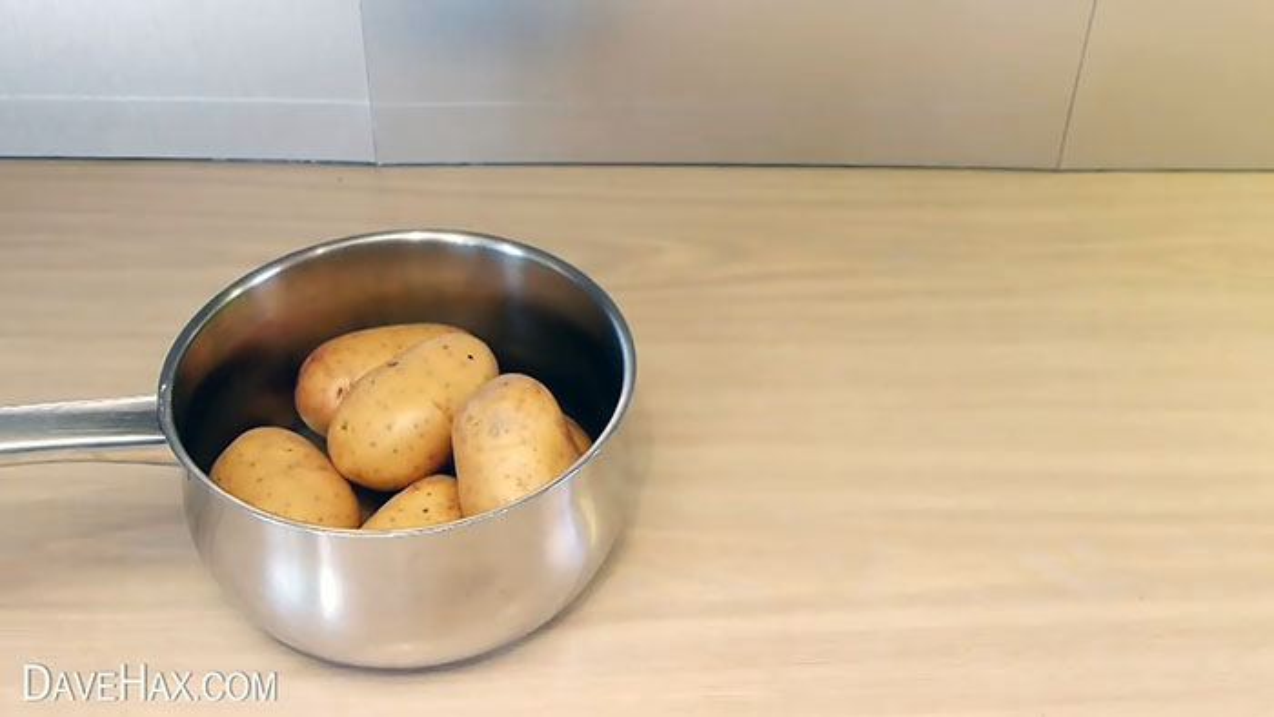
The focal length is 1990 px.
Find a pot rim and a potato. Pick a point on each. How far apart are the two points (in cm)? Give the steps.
Pot rim: at (395, 237), depth: about 82.8 cm
Potato: at (406, 412), depth: about 76.6 cm
Gap in the image plane: about 7.2 cm
Depth gap = 82.8 - 76.6 = 6.2 cm
Straight-line distance = sqrt(gap in the image plane^2 + depth gap^2) = sqrt(7.2^2 + 6.2^2) = 9.5 cm
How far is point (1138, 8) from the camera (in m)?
0.979
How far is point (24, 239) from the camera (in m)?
0.954
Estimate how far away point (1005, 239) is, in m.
0.977
